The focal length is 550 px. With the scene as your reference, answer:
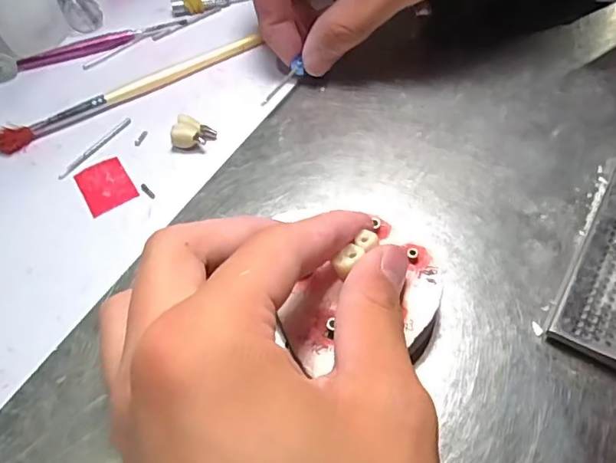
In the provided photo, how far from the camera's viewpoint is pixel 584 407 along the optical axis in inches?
6.96

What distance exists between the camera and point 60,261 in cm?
22.3

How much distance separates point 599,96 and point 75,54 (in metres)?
0.265

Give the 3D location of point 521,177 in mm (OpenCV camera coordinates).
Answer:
(90, -23, 231)

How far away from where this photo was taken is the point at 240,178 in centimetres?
23.9

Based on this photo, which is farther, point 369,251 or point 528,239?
point 528,239

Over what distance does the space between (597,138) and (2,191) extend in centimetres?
26.5

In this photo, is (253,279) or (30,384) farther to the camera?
(30,384)

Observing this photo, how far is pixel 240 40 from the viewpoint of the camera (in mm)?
288

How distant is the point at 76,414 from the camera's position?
186mm

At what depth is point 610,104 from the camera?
0.821 feet

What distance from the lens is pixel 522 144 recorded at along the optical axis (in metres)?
0.242

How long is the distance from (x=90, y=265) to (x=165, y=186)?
0.046 m

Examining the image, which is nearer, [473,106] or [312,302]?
[312,302]

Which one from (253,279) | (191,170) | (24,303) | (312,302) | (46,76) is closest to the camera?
(253,279)

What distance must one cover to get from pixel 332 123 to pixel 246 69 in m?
0.061

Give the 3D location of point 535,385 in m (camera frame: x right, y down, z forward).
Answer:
(0.075, 0.051, 0.181)

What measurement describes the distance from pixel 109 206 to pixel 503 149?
17.4cm

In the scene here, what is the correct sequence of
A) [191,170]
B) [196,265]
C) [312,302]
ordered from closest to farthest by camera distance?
1. [196,265]
2. [312,302]
3. [191,170]

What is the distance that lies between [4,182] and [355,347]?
0.192 metres

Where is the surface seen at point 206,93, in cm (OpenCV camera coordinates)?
(-5.1, -6.9, 27.3)

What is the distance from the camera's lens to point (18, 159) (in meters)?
0.255

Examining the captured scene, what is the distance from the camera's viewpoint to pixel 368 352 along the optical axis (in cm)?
13.8
